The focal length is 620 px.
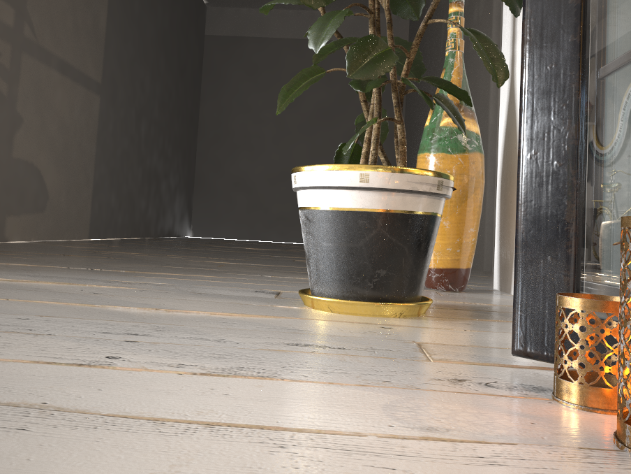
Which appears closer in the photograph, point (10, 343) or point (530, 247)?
point (10, 343)

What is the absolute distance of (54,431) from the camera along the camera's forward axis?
47 centimetres

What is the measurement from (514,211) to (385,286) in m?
0.86

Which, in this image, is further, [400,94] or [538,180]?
[400,94]

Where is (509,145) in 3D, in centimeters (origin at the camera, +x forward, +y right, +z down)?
(202, 64, -30)

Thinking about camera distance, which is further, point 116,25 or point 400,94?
point 116,25

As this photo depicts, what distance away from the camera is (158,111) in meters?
6.06

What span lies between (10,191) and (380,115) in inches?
110

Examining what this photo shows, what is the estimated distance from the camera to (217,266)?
2.46 metres

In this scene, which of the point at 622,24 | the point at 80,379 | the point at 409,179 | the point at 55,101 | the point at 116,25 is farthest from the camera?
the point at 116,25

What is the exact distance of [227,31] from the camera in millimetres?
7817

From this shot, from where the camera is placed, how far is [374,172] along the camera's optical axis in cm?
119

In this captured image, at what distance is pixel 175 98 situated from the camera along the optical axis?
6662mm

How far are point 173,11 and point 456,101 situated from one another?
5220 mm

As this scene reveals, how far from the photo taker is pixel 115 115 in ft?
16.2

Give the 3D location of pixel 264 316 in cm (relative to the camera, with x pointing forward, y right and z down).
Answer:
(115, -9, 14)

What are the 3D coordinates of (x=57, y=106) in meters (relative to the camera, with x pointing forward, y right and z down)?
(3.90, -1.66, -0.84)

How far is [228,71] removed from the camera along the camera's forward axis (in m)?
7.82

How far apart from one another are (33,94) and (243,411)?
3569mm

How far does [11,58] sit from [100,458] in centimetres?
345

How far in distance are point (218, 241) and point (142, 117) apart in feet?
4.74

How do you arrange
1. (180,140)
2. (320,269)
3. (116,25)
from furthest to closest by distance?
(180,140)
(116,25)
(320,269)

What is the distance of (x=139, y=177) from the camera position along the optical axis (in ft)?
18.5
